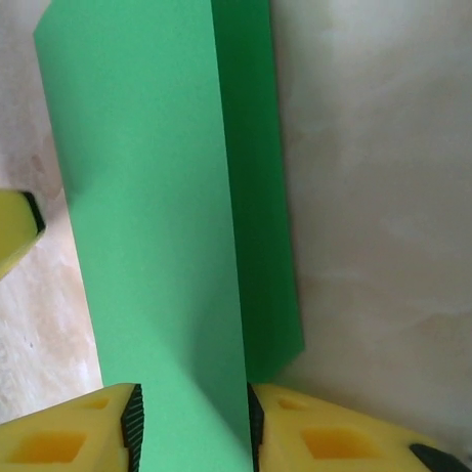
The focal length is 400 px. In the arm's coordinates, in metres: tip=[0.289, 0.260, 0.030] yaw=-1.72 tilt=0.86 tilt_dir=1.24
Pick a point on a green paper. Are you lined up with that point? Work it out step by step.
Green paper: at (243, 28)
Where the gripper would land if lowered straight down: (218, 387)
Offset right in the image ~ 0.000 m
Offset up in the image ~ 0.079 m
Image right, in the arm's axes = (cos(yaw), sin(yaw)) = (cos(-1.72), sin(-1.72)) = (-0.149, -0.989)
Image up, in the arm's axes = (-sin(yaw), cos(yaw)) = (0.989, -0.149)
Move = offset right * image right + offset up * image up = 0.000 * (-0.149, -0.989) + 0.079 * (0.989, -0.149) = (0.078, -0.012) m
Goal = tip + move = (0.289, 0.260) + (0.078, -0.012) = (0.367, 0.248) m
Distance to move = sqrt(0.078**2 + (-0.012)**2) = 0.079 m
Lined up (within 0.02 m)? 0.079 >= 0.02, so no
